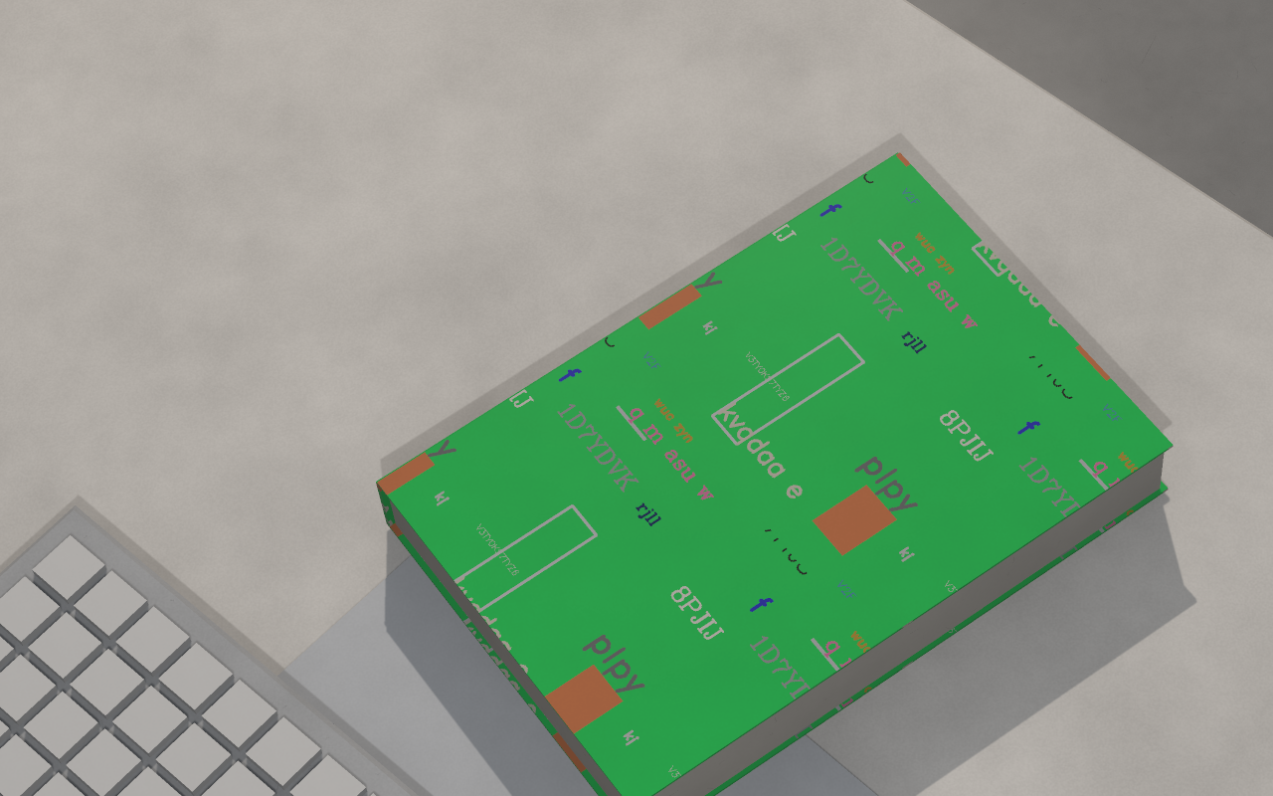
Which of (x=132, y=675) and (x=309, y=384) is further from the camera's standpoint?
(x=309, y=384)

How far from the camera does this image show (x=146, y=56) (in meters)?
1.228

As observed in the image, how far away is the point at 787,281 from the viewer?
1.129m

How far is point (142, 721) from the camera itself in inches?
42.35

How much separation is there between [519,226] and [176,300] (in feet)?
0.376

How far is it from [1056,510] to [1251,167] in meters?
1.053

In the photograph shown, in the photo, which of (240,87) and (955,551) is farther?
(240,87)

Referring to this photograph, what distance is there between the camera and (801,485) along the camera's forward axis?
109.0cm

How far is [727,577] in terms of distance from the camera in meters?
1.076

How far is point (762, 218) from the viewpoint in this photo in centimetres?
117.6

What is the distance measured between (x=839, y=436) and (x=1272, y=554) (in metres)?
0.137

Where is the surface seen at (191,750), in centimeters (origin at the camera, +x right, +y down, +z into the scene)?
(-13.2, 10.5, 107.0)

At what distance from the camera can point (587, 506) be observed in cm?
109.1

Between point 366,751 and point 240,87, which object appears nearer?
point 366,751

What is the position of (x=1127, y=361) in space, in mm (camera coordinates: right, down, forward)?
(155, -11, 1139)

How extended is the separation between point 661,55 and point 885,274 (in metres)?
0.134

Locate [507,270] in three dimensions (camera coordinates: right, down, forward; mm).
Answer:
(-42, -42, 1173)

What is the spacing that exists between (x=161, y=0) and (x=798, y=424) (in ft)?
0.960

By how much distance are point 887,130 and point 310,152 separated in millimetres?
192

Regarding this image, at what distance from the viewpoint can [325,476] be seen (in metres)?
1.137

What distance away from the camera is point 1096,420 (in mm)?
1095
